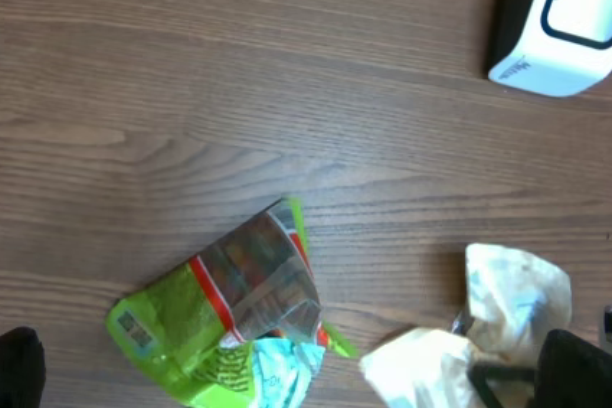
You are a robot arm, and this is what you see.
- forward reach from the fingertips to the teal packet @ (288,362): 181 millimeters.
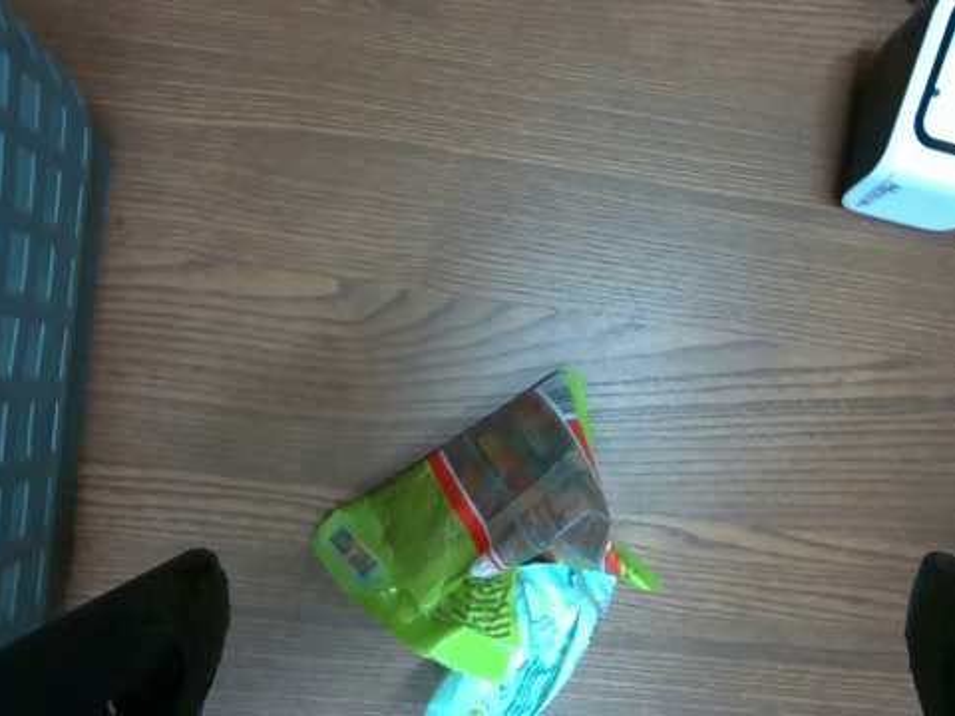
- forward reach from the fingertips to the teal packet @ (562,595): 182 millimeters.
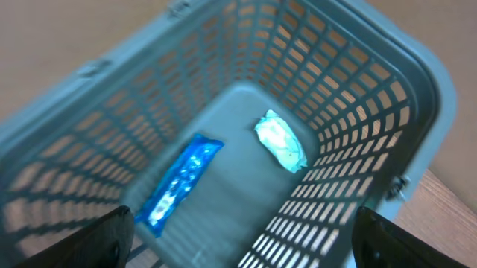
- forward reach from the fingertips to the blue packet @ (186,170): 274 millimeters.
